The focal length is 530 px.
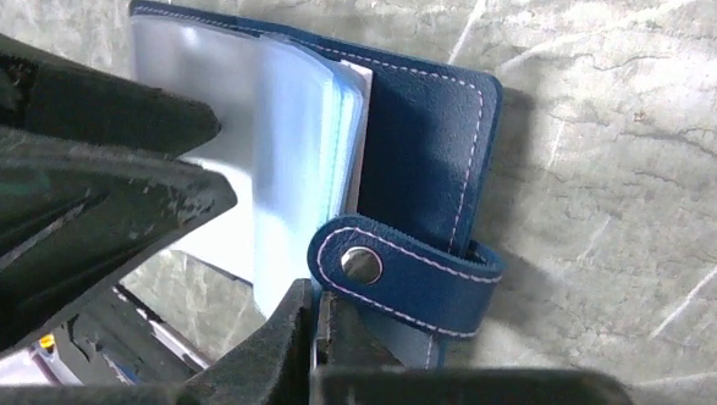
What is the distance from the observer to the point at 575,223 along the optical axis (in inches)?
4.97

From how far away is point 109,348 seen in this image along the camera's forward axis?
0.345 metres

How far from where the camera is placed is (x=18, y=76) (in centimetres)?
16.1

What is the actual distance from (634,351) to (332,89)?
0.095 m

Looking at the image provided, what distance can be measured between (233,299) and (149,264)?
0.236 feet

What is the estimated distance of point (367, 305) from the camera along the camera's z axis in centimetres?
12.6

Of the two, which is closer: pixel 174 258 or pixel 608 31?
pixel 608 31

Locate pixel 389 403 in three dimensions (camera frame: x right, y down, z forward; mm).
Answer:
(2, 12, 32)

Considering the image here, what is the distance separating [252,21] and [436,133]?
0.076 meters

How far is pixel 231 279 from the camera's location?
0.231 metres

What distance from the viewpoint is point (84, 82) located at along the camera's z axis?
168mm

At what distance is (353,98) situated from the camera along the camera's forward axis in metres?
0.122

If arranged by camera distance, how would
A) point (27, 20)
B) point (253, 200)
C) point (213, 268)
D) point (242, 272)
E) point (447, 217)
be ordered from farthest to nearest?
point (27, 20) → point (213, 268) → point (242, 272) → point (253, 200) → point (447, 217)

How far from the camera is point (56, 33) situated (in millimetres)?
274

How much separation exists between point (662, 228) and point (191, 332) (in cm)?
22.6

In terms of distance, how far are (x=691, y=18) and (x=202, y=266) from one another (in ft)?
0.677

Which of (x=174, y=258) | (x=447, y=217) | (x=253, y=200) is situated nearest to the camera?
(x=447, y=217)

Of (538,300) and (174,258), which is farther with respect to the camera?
(174,258)

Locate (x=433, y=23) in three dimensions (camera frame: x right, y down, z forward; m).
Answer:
(0.019, -0.045, 0.137)

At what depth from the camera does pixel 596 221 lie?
123 mm

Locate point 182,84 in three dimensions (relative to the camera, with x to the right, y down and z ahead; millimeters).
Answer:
(-64, -43, 193)

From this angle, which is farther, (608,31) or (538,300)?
(538,300)
